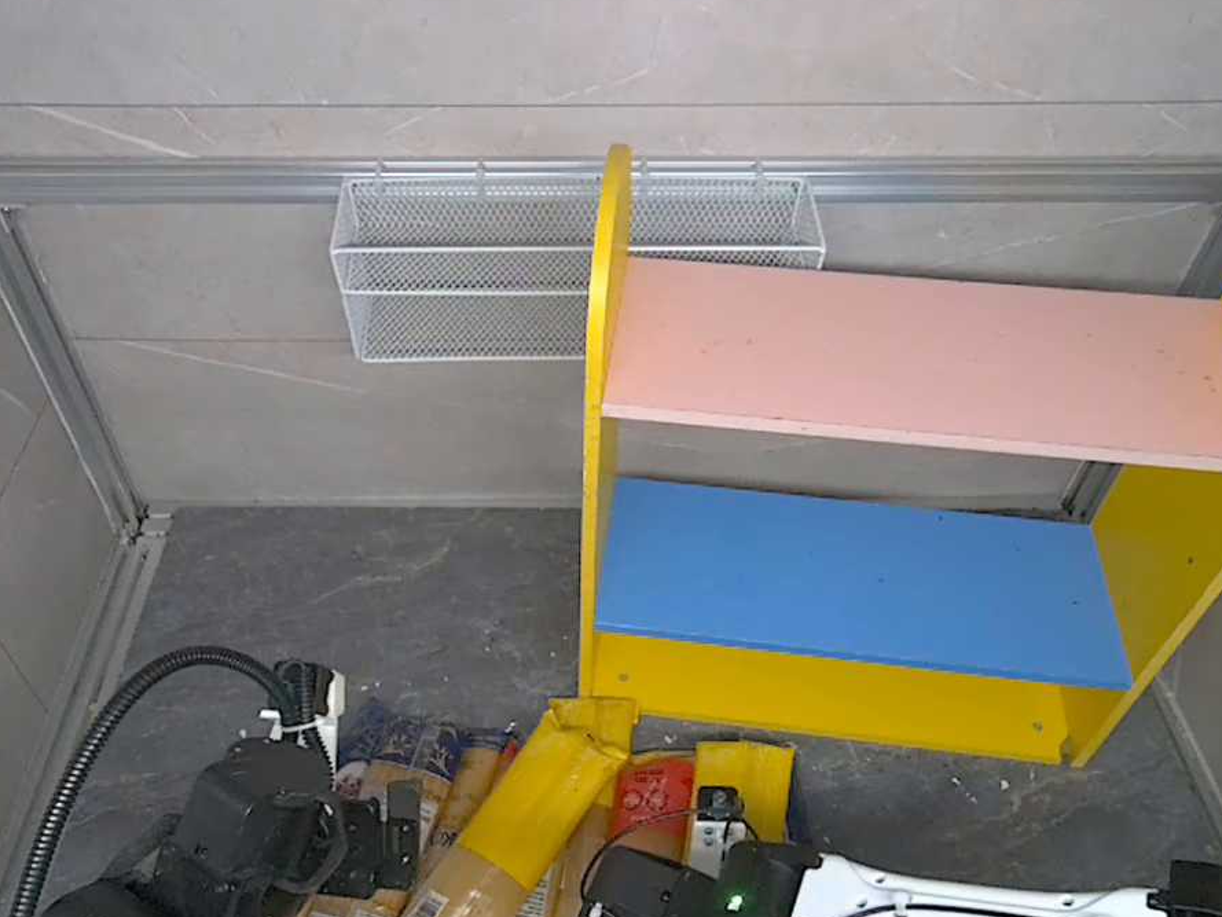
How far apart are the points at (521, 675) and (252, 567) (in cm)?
35.7
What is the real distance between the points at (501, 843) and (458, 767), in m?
0.11
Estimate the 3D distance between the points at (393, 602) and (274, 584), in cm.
14.4
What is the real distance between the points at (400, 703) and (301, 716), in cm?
46.9
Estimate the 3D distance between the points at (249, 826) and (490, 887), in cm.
39.6
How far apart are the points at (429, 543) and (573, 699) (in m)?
0.30
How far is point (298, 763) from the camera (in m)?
0.52
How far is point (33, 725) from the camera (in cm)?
109.2
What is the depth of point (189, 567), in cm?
117.6
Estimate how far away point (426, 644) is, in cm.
110.3
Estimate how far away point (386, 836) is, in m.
0.64
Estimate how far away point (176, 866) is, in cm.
50.4
